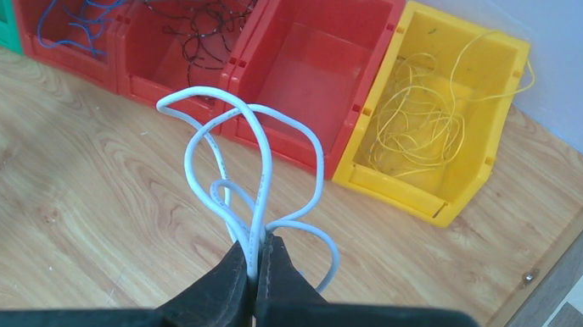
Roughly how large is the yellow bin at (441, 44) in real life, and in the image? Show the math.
Physical size ≈ 18.3 cm
Edge pixels: (398, 207), (474, 24)
Apparent size = √((474 - 398)² + (207 - 24)²) = 198 px
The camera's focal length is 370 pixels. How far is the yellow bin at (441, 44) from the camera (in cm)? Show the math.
Distance = focal length · physical size / apparent size = 370 · 18.3 / 198 = 34.2 cm
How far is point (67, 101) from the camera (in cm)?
41.9
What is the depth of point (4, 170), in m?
0.405
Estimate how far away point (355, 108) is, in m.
0.326
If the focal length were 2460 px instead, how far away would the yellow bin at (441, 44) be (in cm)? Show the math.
Distance = focal length · physical size / apparent size = 2460 · 18.3 / 198 = 227.4 cm
